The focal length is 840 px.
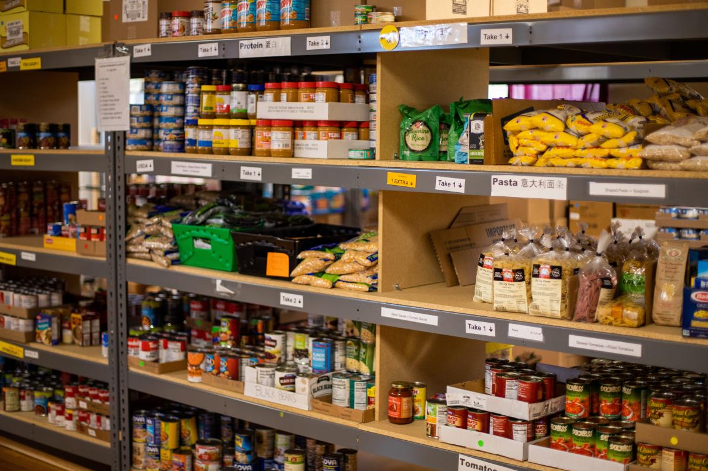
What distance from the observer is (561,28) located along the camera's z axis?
2.43m

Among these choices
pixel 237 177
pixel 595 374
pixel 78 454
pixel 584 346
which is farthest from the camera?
pixel 78 454

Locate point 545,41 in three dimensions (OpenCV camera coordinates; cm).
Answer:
(56, -57, 247)

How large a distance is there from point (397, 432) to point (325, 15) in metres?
1.56

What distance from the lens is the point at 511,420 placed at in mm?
2701

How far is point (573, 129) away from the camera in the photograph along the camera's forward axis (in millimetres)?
2561

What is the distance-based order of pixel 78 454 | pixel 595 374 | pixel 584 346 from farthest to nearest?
pixel 78 454 → pixel 595 374 → pixel 584 346

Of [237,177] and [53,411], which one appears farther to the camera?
[53,411]

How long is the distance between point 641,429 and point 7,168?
11.8 ft

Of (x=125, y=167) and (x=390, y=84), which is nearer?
(x=390, y=84)

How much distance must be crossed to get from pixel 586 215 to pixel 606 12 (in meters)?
3.24

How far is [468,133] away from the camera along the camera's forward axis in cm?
275

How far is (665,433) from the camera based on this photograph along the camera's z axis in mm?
2366

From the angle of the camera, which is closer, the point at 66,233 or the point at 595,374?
the point at 595,374

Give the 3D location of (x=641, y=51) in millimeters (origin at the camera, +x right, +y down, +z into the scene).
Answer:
(1100, -703, 3198)

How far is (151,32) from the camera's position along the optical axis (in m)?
3.79

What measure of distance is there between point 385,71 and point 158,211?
1541 mm

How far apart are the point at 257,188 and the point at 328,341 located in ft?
4.91

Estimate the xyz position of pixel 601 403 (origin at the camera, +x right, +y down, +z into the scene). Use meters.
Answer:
(0.79, 0.54, 2.67)

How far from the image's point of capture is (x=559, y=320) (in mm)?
2534

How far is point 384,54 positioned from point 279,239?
34.8 inches

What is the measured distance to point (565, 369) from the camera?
3.14m

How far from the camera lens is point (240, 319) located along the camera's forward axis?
4.00 m
